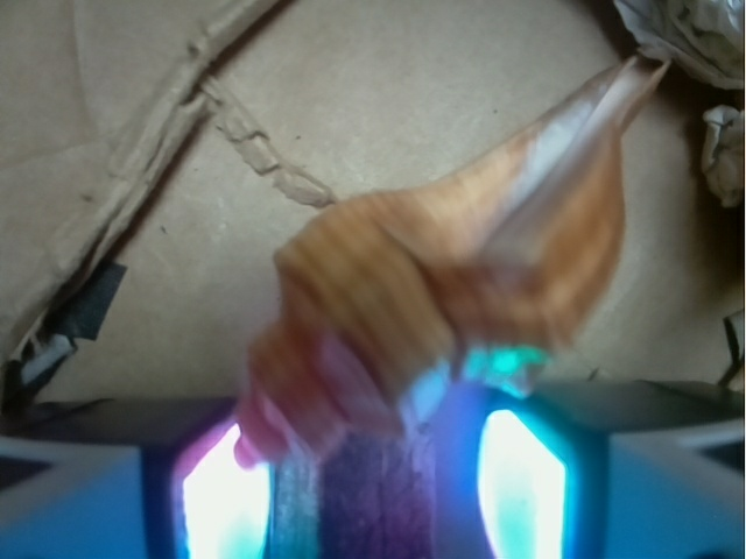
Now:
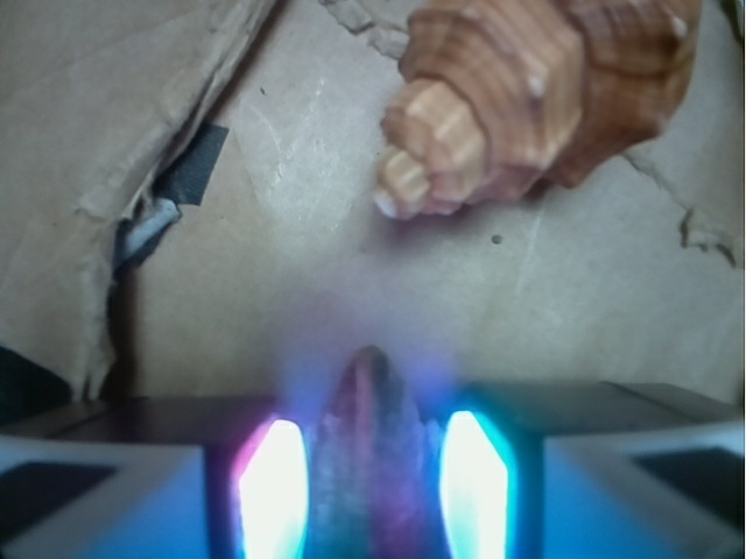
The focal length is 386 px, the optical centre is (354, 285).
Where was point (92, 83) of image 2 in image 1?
out of view
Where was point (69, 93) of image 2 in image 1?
out of view
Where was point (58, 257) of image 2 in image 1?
out of view
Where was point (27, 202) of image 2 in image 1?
out of view
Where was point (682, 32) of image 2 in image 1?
moved
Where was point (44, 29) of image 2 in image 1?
out of view
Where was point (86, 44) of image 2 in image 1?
out of view
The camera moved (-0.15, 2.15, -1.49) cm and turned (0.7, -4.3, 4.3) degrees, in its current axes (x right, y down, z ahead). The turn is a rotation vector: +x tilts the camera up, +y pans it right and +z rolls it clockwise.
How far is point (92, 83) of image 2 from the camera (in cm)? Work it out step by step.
In image 1: out of view, so can't triangulate
Depth by eye ≈ 6.2 cm
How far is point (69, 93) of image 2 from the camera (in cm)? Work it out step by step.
In image 1: out of view, so can't triangulate
Depth by eye ≈ 6.2 cm
